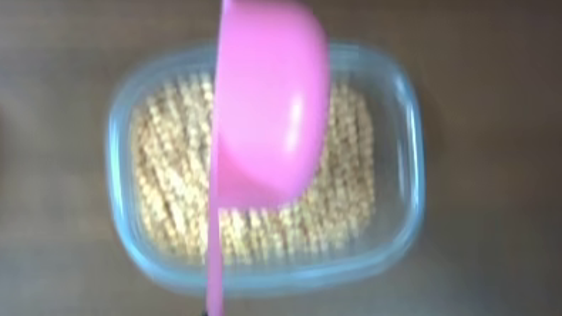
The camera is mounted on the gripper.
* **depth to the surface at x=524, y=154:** 35.6 cm
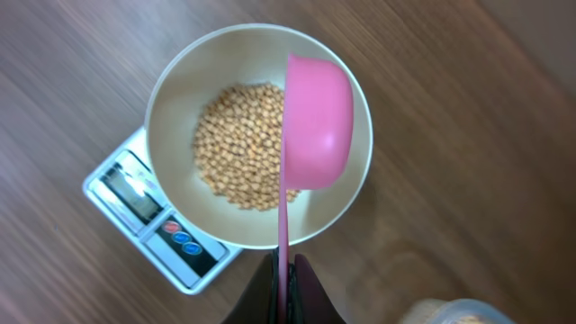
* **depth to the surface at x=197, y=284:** 28.1 cm
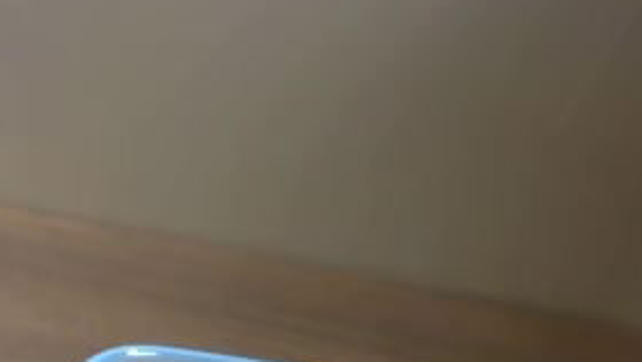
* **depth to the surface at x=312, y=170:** 63.4 cm
